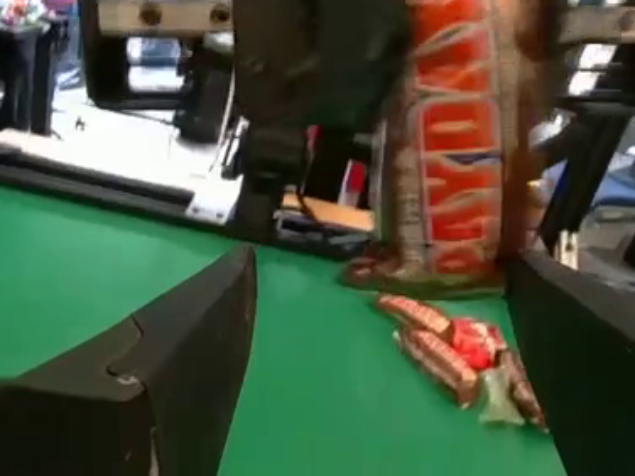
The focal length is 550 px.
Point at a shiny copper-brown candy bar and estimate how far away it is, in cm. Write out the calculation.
Location: (424, 348)
Edges: (406, 329), (477, 397)
Size in the image = sqrt((477 - 406)^2 + (397 - 329)^2) = 98 px
Actual size: about 9.1 cm
Depth = focal length * actual size / size in the image = 550 * 9.1 / 98 = 51.1 cm
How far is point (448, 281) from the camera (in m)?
0.112
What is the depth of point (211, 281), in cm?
8.8
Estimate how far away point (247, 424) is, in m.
0.414
